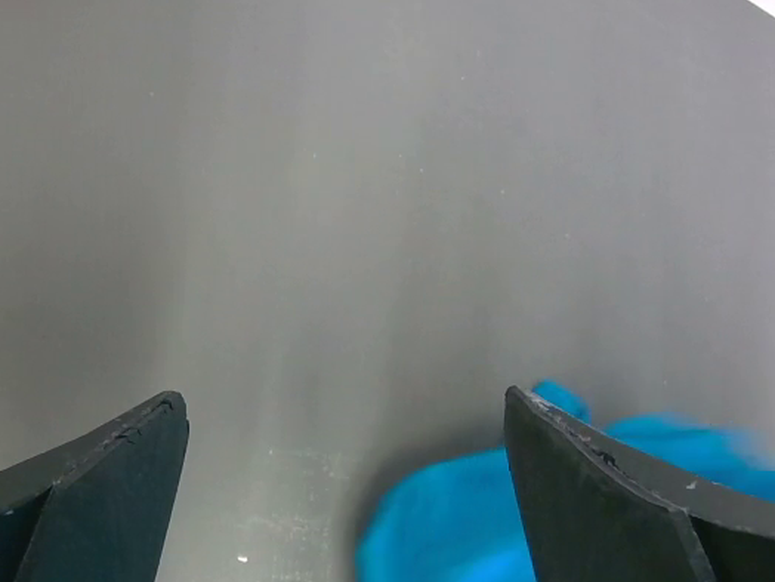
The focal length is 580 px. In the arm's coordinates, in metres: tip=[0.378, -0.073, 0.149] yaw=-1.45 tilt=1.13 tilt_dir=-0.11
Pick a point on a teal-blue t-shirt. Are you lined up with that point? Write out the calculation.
Teal-blue t-shirt: pixel (450, 581)
Going straight down, the gripper lands at: (226, 424)
Offset right in the image: about 0.097 m
Offset up in the image: about -0.070 m
Image right, in the arm's axes = (cos(yaw), sin(yaw)) = (cos(-1.45), sin(-1.45)) = (0.121, -0.993)
Image up, in the arm's axes = (-sin(yaw), cos(yaw)) = (0.993, 0.121)
Move = offset right * image right + offset up * image up = 0.097 * (0.121, -0.993) + (-0.070) * (0.993, 0.121) = (-0.058, -0.105) m
New position = tip + move = (0.378, -0.073) + (-0.058, -0.105) = (0.320, -0.178) m
Length of the move = sqrt((-0.058)^2 + (-0.105)^2) = 0.120 m
Lined up (within 0.02 m)? 0.120 >= 0.02, so no
